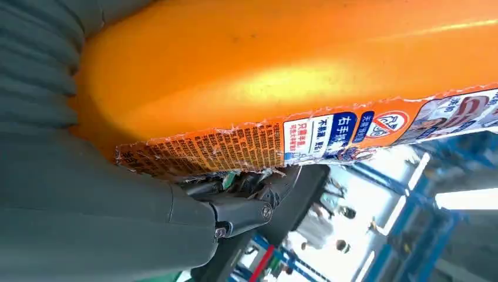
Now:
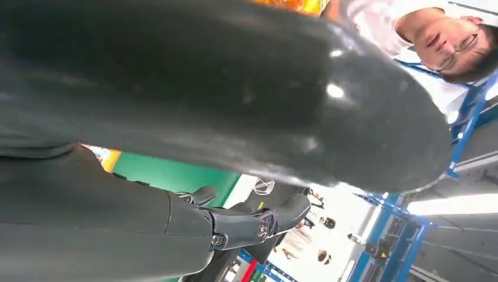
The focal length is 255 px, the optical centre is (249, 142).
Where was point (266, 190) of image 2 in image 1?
hidden
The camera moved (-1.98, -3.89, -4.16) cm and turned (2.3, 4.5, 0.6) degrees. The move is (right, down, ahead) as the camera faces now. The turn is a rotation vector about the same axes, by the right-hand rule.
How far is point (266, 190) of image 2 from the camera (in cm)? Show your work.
Same point in image 1: hidden, so can't triangulate
Estimated depth ≈ 102.7 cm
